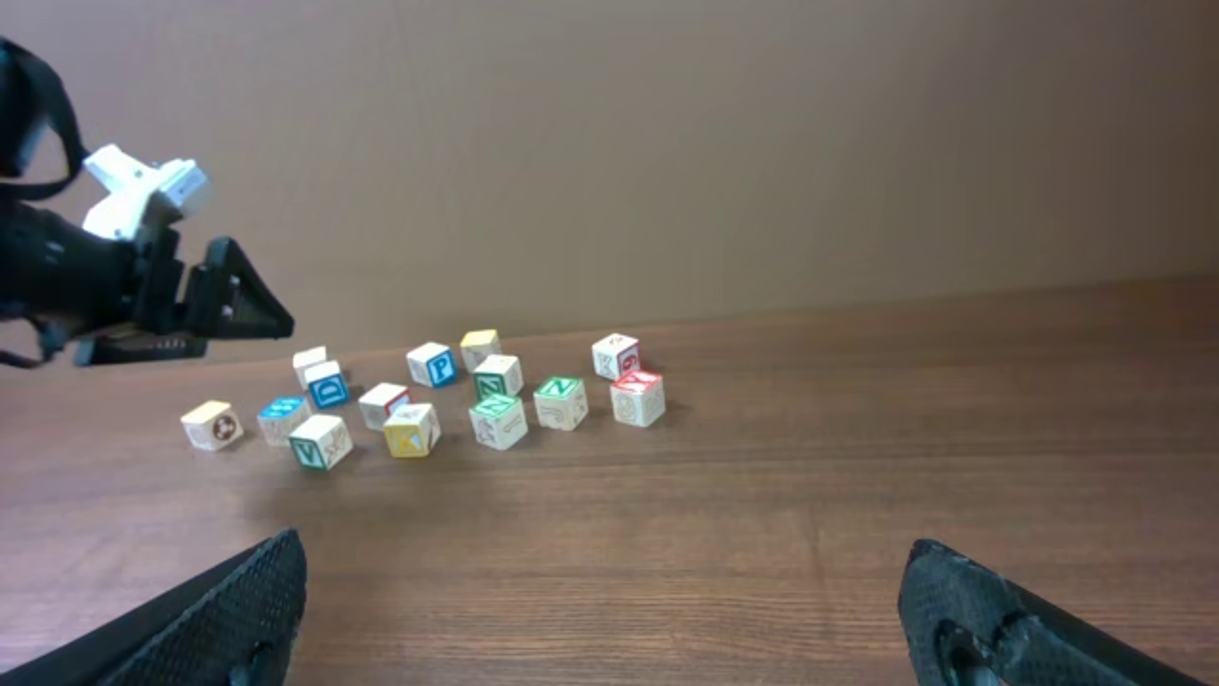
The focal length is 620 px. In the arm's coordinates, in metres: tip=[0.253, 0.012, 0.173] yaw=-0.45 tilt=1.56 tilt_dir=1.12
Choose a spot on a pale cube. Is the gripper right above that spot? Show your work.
Pale cube: pixel (498, 416)
Where the gripper would land: below the picture
Error right in the picture ≈ -0.102 m
Error up in the picture ≈ 0.318 m
Picture right, in the arm's axes = (cos(yaw), sin(yaw)) = (cos(-0.45), sin(-0.45)) = (0.900, -0.435)
Picture up, in the arm's axes = (-sin(yaw), cos(yaw)) = (0.435, 0.900)
Move = error right · picture right + error up · picture up = -0.102 · (0.900, -0.435) + 0.318 · (0.435, 0.900) = (0.047, 0.331) m
Target = tip + move = (0.253, 0.012) + (0.047, 0.331) = (0.300, 0.343) m
Distance to move = √(0.047² + 0.331²) = 0.334 m
Lined up (within 0.02 m)? 0.334 ≥ 0.02, so no
